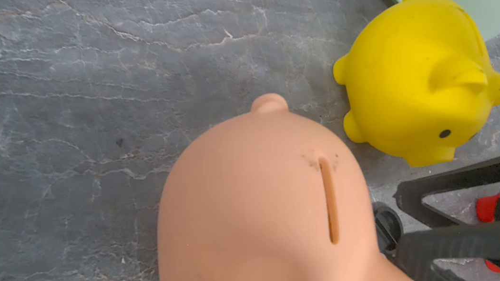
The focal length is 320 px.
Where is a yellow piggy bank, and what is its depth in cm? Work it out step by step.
Position in the image: (418, 75)
Edges: (367, 25), (463, 143)
Apparent size = √((463 − 367)² + (143 − 25)²) = 152 px
Physical size ≈ 10.8 cm
Distance = focal length × physical size / apparent size = 320 × 10.8 / 152 = 22.7 cm
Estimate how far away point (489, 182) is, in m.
0.179
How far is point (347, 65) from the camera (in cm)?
26.6
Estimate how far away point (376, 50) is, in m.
0.233
